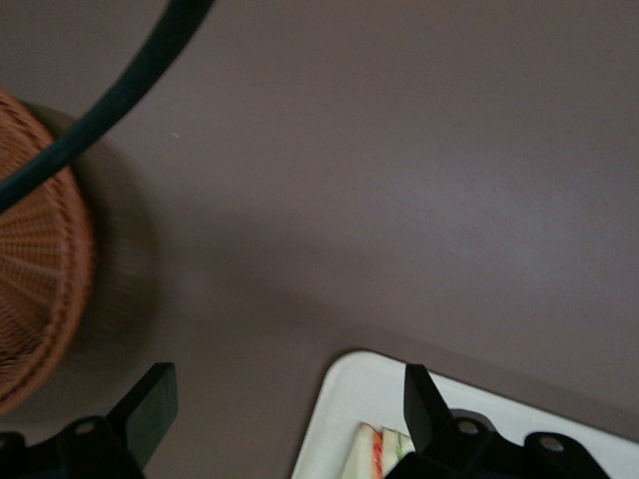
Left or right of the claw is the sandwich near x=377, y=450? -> Right.
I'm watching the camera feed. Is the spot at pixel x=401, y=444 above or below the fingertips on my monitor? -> Below.
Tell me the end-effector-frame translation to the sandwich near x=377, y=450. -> 0.060 meters right, then 0.148 meters down, then 0.141 meters forward.
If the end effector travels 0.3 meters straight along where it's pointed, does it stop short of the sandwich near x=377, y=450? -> No.
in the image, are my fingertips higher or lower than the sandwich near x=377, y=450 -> Higher.
